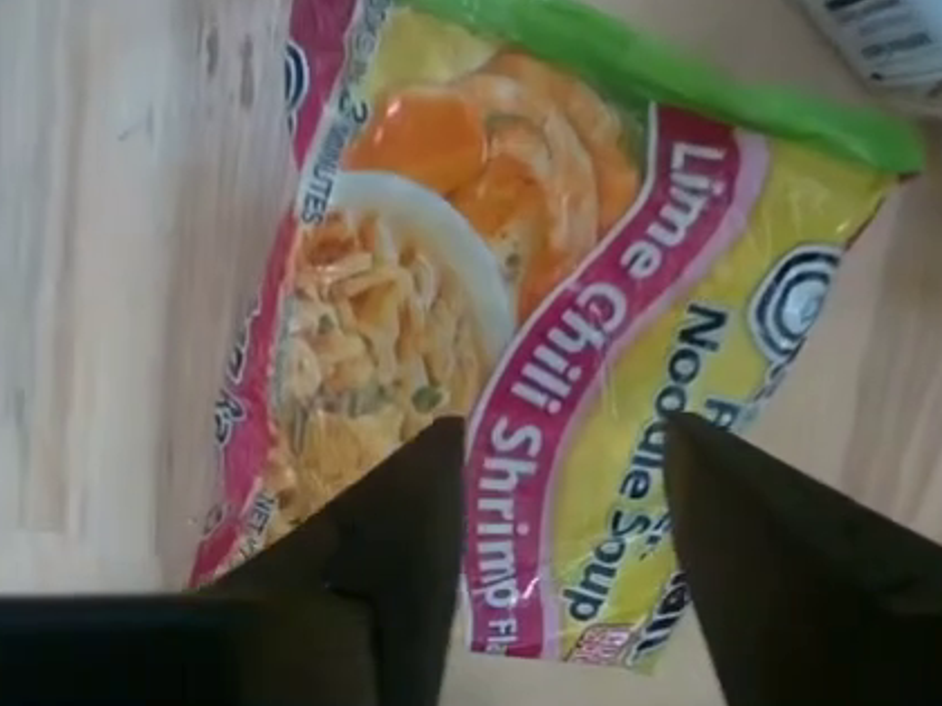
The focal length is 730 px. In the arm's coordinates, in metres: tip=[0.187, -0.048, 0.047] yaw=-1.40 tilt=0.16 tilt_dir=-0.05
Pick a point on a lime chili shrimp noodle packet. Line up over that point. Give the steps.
Lime chili shrimp noodle packet: at (528, 337)
Spot straight below the gripper: (557, 392)
Gap right in the image ≈ -0.006 m
Gap up in the image ≈ 0.010 m
Image right, in the arm's axes = (cos(yaw), sin(yaw)) = (cos(-1.40), sin(-1.40)) = (0.170, -0.985)
Image up, in the arm's axes = (-sin(yaw), cos(yaw)) = (0.985, 0.170)
Move = gap right × image right + gap up × image up = -0.006 × (0.170, -0.985) + 0.010 × (0.985, 0.170) = (0.009, 0.008) m
Goal = tip + move = (0.187, -0.048) + (0.009, 0.008) = (0.196, -0.040) m
Length of the move = √(0.009² + 0.008²) = 0.012 m
Lined up already (within 0.02 m)? 0.012 < 0.02, so yes
